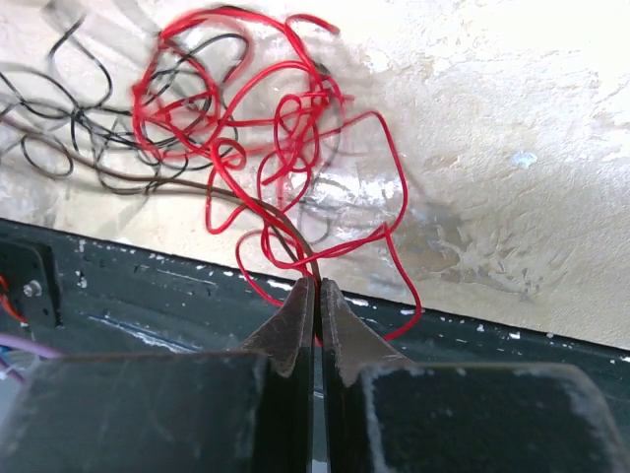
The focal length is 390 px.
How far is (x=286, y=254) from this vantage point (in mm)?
206

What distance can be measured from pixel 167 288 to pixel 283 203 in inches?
4.32

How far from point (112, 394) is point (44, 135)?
306mm

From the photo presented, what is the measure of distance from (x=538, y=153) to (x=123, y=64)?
21.9cm

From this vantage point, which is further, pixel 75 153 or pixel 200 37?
pixel 75 153

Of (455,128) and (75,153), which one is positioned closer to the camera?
(455,128)

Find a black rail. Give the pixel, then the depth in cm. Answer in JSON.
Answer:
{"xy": [148, 295], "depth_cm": 26.3}

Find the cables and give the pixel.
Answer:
(250,148)

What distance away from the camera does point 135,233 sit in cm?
25.5

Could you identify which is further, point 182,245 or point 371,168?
point 182,245

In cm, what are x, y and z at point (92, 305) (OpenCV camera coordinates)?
(-17.7, 4.9, 29.4)

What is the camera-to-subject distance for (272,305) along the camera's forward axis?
0.220 metres

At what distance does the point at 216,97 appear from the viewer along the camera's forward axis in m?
0.197

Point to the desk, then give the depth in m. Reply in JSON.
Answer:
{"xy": [492, 148], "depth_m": 0.151}

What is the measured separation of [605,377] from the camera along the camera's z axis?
155 mm

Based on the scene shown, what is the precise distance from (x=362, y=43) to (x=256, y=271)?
0.128 m

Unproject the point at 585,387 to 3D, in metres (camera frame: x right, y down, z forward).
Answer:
(0.022, 0.012, 0.032)

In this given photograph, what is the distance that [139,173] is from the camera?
0.780ft

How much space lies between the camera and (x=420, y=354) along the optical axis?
18.9cm

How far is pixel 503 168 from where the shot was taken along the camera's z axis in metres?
0.151
